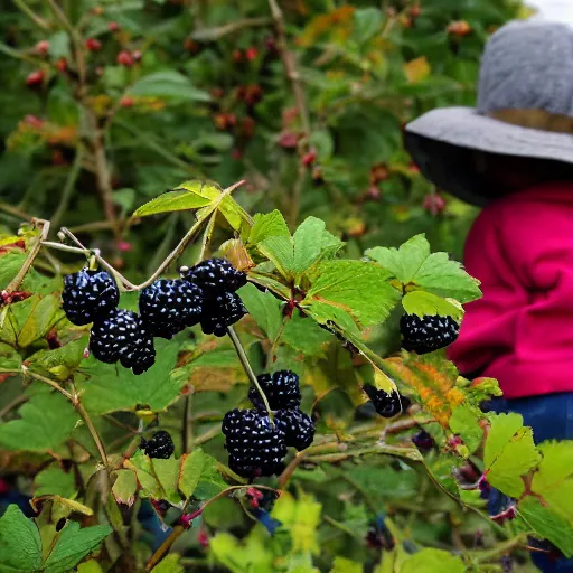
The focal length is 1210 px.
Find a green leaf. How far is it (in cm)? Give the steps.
Location: (426, 270)
Opposite edges: (370, 249), (480, 292)
Size in pixels = sqrt((480 - 370)^2 + (292 - 249)^2) = 118 px
Physical size ≈ 4.4 cm
Depth = focal length * physical size / size in pixels = 1210 * 4.4 / 118 = 45.1 cm
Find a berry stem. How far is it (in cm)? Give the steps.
Location: (249, 368)
Opposite edges: (228, 327), (273, 424)
Size in pixels = sqrt((273 - 228)^2 + (424 - 327)^2) = 107 px
Physical size ≈ 3.7 cm
Depth = focal length * physical size / size in pixels = 1210 * 3.7 / 107 = 41.8 cm
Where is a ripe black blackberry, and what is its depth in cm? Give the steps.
Location: (253, 443)
Opposite edges: (232, 410), (272, 473)
Size in pixels = sqrt((272 - 232)^2 + (473 - 410)^2) = 75 px
Physical size ≈ 2.7 cm
Depth = focal length * physical size / size in pixels = 1210 * 2.7 / 75 = 43.6 cm
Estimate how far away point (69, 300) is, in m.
0.398
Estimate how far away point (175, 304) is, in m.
0.394
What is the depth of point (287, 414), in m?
0.440
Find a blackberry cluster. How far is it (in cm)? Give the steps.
Location: (260, 431)
Opposite edges: (240, 475), (297, 376)
Size in pixels = sqrt((297 - 240)^2 + (475 - 376)^2) = 114 px
Physical size ≈ 4.0 cm
Depth = focal length * physical size / size in pixels = 1210 * 4.0 / 114 = 42.5 cm
